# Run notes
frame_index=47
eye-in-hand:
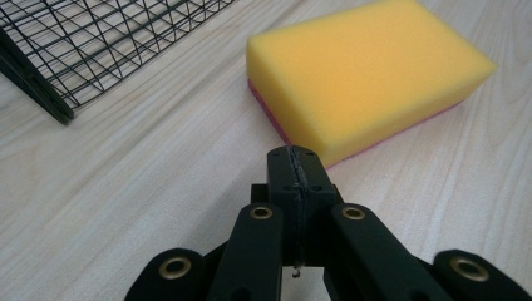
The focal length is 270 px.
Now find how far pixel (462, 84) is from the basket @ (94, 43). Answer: approximately 8.1 inches
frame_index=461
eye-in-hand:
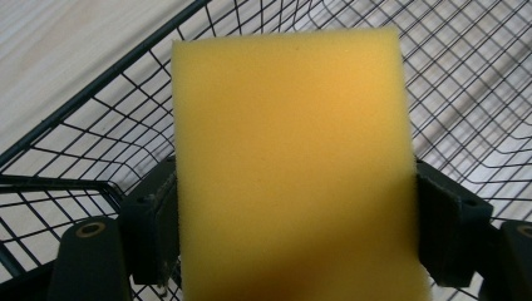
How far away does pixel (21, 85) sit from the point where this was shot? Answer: approximately 6.5 inches
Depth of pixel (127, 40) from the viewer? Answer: approximately 6.8 inches
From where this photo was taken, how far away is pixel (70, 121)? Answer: approximately 6.5 inches
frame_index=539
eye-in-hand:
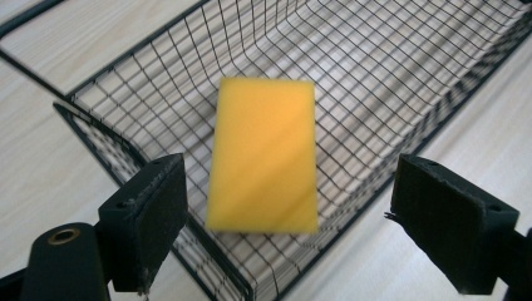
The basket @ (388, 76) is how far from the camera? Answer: approximately 9.2 inches
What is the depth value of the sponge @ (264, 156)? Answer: approximately 7.0 inches
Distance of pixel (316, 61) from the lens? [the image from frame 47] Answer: approximately 5.1 inches
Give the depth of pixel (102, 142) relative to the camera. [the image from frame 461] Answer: approximately 6.4 inches
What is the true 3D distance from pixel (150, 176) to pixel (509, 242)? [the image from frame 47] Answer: approximately 6.7 inches
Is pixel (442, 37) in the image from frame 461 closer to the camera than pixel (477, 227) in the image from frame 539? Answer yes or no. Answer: no
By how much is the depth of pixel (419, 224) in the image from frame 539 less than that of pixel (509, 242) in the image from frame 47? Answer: 1.7 inches
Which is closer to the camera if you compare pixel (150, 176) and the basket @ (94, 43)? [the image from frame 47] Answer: pixel (150, 176)
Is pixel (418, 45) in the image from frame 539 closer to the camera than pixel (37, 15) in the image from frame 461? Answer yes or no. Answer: no
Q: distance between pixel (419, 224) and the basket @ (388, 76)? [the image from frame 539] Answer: approximately 7.2 inches
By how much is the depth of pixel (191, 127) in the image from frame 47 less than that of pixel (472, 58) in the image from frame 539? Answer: 3.8 inches
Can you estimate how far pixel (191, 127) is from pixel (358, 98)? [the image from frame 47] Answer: approximately 3.3 inches
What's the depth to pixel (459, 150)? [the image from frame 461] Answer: approximately 6.5 inches
